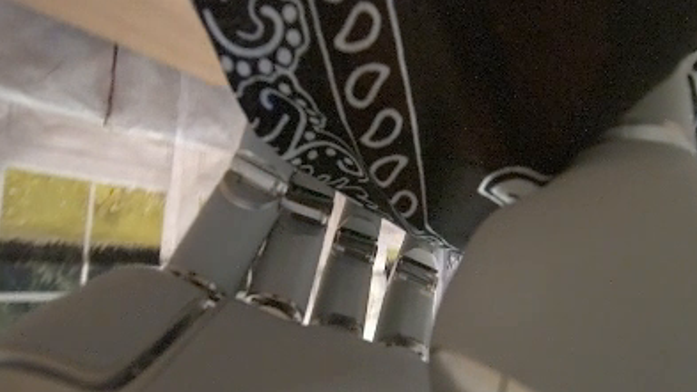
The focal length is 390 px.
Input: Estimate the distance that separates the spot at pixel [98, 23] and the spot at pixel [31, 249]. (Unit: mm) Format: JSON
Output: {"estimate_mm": 234}
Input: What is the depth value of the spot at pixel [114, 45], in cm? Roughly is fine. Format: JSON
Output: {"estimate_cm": 52}
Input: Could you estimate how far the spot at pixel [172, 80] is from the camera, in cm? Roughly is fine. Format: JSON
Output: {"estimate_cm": 55}
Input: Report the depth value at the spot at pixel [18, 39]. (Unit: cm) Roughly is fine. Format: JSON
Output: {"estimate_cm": 47}
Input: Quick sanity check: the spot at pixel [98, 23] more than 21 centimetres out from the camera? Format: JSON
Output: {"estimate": true}
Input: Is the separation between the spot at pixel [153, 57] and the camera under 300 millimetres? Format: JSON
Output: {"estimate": false}
